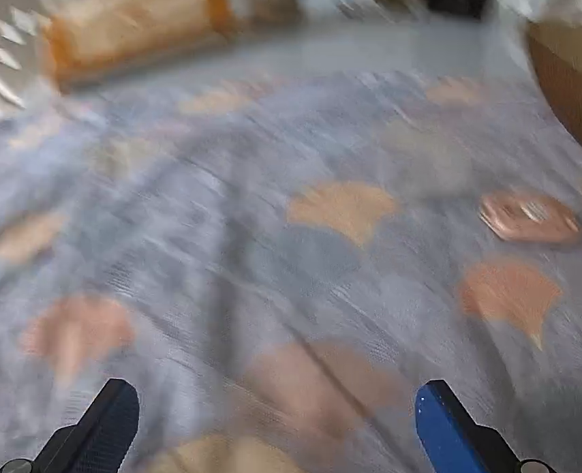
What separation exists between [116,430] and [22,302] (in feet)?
0.365

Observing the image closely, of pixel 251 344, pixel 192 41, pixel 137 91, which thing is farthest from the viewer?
pixel 192 41

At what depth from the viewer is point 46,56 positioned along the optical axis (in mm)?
319

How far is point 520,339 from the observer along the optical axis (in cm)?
15.0

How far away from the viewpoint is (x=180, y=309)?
6.42 inches

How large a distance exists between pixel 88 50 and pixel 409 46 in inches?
12.97

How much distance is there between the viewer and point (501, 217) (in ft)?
0.636

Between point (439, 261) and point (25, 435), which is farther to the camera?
point (439, 261)

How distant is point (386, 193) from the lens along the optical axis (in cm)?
21.8

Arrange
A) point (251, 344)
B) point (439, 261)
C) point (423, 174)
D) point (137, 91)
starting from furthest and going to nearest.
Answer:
point (137, 91) > point (423, 174) > point (439, 261) > point (251, 344)

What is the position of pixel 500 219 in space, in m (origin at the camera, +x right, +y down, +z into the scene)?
(0.105, -0.010, 0.193)

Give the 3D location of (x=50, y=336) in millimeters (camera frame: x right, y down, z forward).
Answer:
(-102, 41, 153)

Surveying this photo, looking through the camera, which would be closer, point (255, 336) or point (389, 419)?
point (389, 419)

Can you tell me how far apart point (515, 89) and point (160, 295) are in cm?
35.4

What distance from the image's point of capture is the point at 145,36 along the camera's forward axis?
0.353 m

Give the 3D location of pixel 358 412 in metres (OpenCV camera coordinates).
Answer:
(0.023, 0.059, 0.132)

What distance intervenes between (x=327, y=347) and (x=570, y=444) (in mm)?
103

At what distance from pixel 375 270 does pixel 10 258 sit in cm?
18.6

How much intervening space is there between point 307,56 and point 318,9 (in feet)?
0.735

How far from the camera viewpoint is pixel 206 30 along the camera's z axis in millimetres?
379

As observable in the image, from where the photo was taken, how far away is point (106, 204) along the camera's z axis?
214mm

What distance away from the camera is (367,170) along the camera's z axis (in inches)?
9.15

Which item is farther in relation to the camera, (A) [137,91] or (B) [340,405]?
(A) [137,91]
